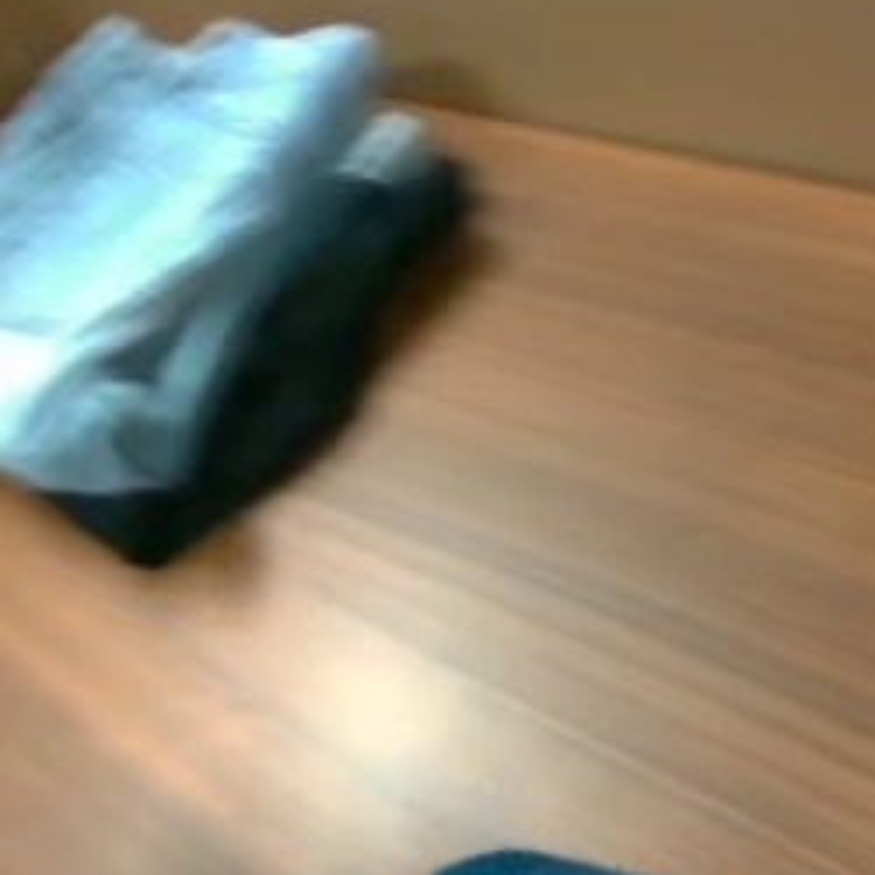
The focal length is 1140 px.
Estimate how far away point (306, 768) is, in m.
0.428
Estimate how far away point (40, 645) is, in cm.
51.1
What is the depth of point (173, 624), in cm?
49.0
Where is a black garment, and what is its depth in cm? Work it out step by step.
Location: (281, 404)
Edges: (112, 545), (461, 172)
Size in pixels = sqrt((461 - 112)^2 + (545 - 172)^2) = 511 px
Physical size: about 24.6 cm
Distance from the camera = focal length * physical size / size in pixels = 1140 * 24.6 / 511 = 54.9 cm
